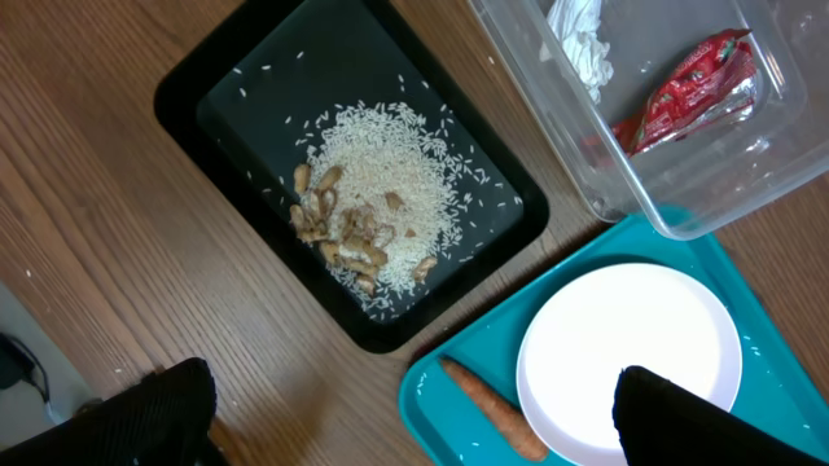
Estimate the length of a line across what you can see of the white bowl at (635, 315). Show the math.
Physical size ≈ 18.6 cm
Edges: (523, 411), (724, 307)
Size in pixels = √((724 - 523)² + (411 - 307)²) = 226 px
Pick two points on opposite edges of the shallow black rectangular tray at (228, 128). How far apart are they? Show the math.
Physical size ≈ 19.7 cm
Edges: (259, 233), (444, 73)
Size in pixels = √((444 - 259)² + (233 - 73)²) = 245 px
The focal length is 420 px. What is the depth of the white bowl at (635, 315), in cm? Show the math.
Distance from the camera = focal length · physical size / size in pixels = 420 · 18.6 / 226 = 34.6 cm
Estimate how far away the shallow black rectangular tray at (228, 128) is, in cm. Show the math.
Distance from the camera = focal length · physical size / size in pixels = 420 · 19.7 / 245 = 33.8 cm
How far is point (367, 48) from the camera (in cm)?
33.8
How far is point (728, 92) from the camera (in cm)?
30.4
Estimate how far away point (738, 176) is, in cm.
33.2
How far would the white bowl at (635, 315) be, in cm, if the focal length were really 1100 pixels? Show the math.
Distance from the camera = focal length · physical size / size in pixels = 1100 · 18.6 / 226 = 90.5 cm
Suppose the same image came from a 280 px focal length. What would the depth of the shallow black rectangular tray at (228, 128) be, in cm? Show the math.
Distance from the camera = focal length · physical size / size in pixels = 280 · 19.7 / 245 = 22.5 cm
